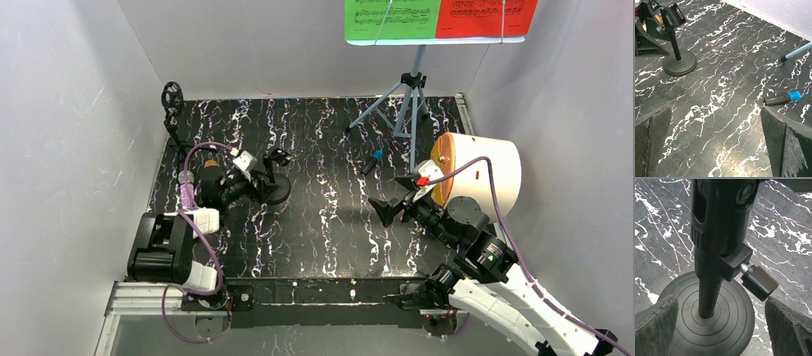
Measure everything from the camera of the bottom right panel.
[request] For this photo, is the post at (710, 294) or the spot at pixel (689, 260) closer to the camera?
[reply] post at (710, 294)
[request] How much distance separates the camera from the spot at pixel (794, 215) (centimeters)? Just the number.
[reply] 32.0
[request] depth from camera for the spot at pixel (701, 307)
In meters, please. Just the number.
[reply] 0.189
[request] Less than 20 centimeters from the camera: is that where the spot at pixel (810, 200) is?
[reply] no
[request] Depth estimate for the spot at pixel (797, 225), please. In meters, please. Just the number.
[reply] 0.309
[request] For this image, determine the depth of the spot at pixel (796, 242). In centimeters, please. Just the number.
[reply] 29.2
